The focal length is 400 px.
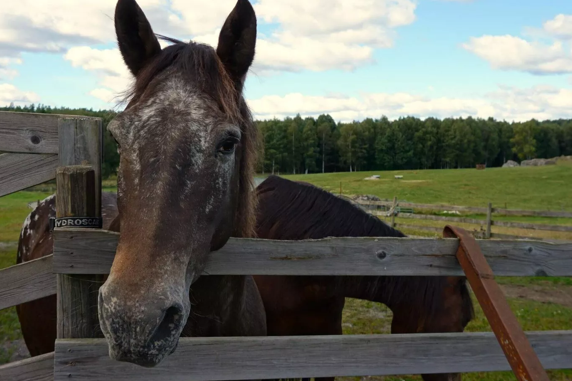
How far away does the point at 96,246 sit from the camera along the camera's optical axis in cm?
206

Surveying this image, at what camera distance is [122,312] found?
4.67 feet

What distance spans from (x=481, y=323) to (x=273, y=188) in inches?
246

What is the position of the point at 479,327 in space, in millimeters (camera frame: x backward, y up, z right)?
(-8289, -2743, 3895)

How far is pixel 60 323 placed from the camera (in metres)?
2.10

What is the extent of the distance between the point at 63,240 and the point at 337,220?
9.21 feet

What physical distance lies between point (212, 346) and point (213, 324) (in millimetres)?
236

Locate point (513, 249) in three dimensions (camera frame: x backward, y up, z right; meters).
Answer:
(-2.54, -0.36, 1.41)

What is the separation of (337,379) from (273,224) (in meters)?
3.04

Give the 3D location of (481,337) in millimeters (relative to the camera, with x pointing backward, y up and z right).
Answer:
(-2507, -895, 1187)

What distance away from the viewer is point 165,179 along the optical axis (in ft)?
5.60

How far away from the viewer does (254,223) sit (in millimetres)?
2801

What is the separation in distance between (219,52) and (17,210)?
30001mm

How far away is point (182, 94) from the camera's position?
195cm

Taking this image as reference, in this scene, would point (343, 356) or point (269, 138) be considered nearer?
point (343, 356)

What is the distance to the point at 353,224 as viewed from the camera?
13.7ft

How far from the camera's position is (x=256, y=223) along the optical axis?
443cm

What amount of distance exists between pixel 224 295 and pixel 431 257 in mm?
1270

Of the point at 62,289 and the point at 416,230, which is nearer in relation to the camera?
the point at 62,289

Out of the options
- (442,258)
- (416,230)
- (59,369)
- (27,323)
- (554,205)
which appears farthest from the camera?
(554,205)

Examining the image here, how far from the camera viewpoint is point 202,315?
91.3 inches

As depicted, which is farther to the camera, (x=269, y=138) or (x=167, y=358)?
(x=269, y=138)

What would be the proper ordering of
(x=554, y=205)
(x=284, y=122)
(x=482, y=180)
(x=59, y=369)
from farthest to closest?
(x=284, y=122) > (x=482, y=180) > (x=554, y=205) > (x=59, y=369)
